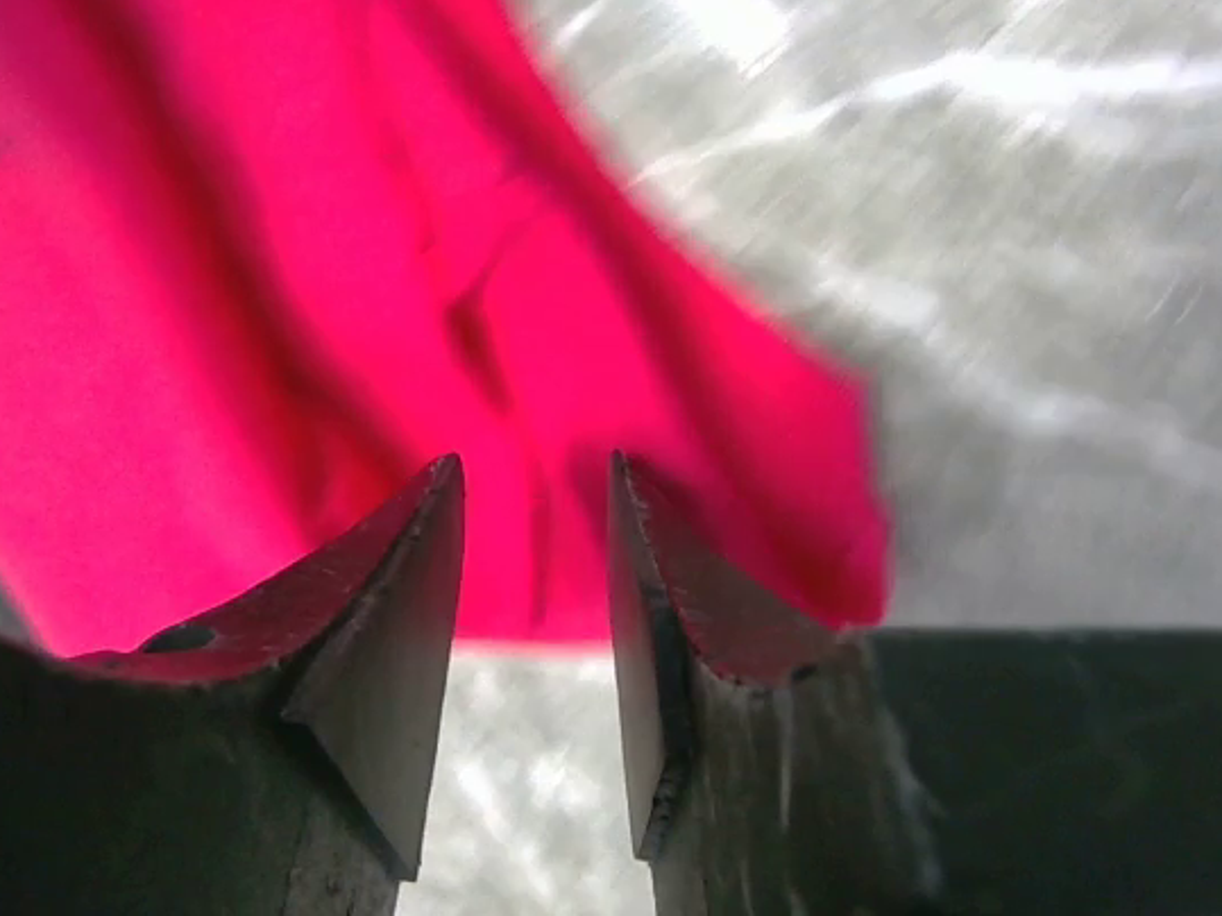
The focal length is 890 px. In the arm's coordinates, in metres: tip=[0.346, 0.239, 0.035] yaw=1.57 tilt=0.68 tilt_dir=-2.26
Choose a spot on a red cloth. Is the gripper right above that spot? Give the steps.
Red cloth: pixel (221, 223)
Spot straight below the gripper: (587, 431)
Offset right in the image ≈ -0.089 m
Offset up in the image ≈ 0.027 m
Image right, in the arm's axes = (cos(yaw), sin(yaw)) = (cos(1.57), sin(1.57)) = (0.001, 1.000)
Image up, in the arm's axes = (-sin(yaw), cos(yaw)) = (-1.000, 0.001)
Move = offset right × image right + offset up × image up = -0.089 × (0.001, 1.000) + 0.027 × (-1.000, 0.001) = (-0.027, -0.089) m
New position = tip + move = (0.346, 0.239) + (-0.027, -0.089) = (0.319, 0.150) m
Distance to move = √((-0.027)² + (-0.089)²) = 0.093 m
Lined up (within 0.02 m)? 0.093 ≥ 0.02, so no
